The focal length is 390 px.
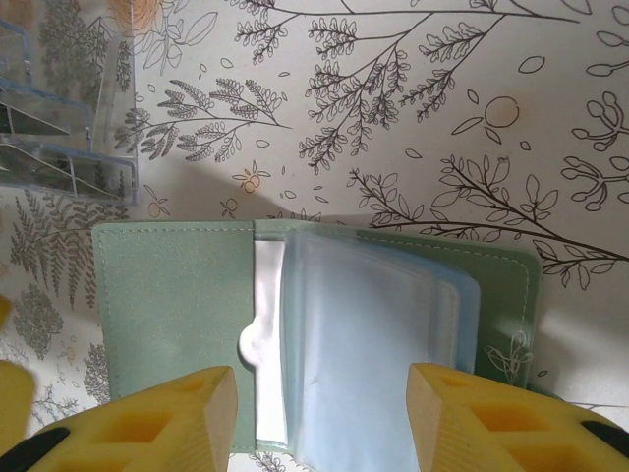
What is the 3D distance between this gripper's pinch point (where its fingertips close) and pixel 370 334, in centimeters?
3.3

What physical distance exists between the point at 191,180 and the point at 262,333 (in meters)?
0.078

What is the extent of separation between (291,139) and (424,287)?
76 millimetres

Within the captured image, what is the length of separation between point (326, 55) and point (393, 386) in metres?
0.113

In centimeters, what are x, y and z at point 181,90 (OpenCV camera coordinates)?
(-6.1, -6.5, 17.1)

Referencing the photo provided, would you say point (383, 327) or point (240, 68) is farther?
point (240, 68)

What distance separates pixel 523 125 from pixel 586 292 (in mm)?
50

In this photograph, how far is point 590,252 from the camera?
0.341 feet

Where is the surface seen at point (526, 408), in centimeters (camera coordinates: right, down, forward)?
(3.8, 3.1, 6.9)

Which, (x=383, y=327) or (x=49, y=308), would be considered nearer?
(x=383, y=327)

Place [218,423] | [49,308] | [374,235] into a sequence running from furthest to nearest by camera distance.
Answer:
[49,308] > [374,235] > [218,423]

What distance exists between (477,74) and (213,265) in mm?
106

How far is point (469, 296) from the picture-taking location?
0.104 meters

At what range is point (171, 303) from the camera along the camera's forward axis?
0.466 ft

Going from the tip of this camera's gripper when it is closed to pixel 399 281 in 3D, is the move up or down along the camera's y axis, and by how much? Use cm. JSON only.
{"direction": "up", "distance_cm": 2.2}

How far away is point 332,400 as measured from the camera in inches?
5.37

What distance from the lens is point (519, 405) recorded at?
0.229 feet

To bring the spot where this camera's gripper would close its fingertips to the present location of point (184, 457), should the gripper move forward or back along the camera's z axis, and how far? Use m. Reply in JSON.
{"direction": "back", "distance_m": 0.033}

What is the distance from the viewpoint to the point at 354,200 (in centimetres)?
13.7

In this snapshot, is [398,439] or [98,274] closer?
[398,439]

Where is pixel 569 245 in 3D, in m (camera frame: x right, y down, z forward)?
(0.070, 0.003, 0.106)

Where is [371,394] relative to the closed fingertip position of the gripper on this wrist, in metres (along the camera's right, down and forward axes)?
(0.017, 0.016, 0.031)

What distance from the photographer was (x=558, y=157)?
0.104 meters

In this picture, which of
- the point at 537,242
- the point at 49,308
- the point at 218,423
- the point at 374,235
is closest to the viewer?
the point at 218,423

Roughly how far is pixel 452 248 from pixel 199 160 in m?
0.115

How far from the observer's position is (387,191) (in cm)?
13.0

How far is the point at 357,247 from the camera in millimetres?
124
